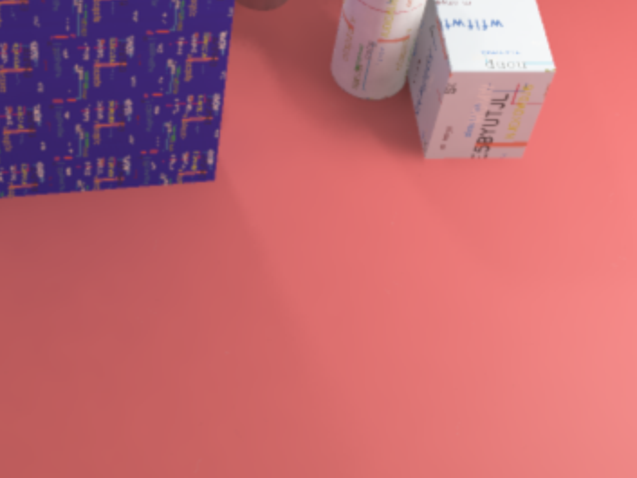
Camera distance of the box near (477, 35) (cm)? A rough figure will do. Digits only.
89
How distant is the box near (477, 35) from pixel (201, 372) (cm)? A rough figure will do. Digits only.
28
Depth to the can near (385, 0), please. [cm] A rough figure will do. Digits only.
89
